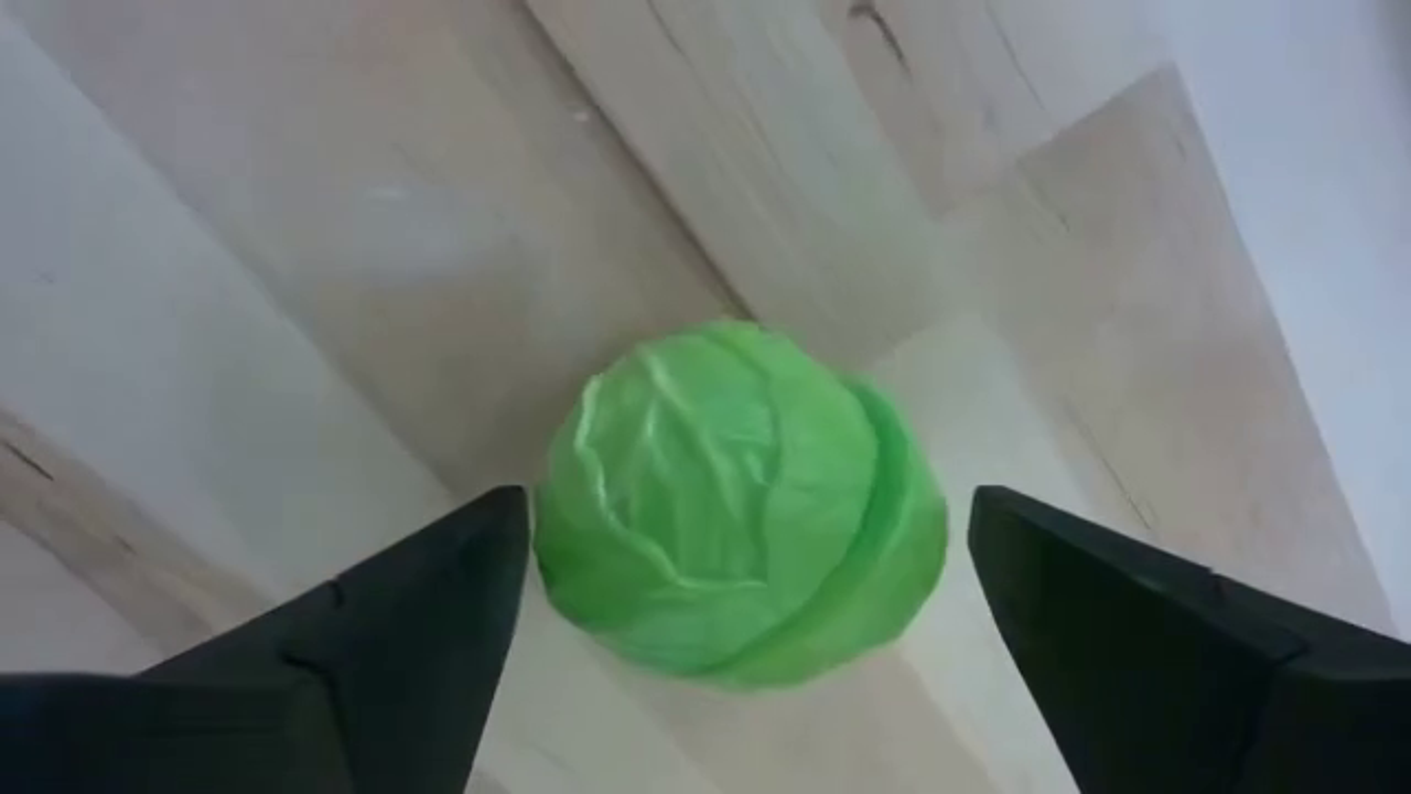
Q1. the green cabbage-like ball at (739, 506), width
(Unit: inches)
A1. approximately 2.2 inches

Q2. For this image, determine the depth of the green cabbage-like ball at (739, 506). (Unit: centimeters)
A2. approximately 8.7 centimeters

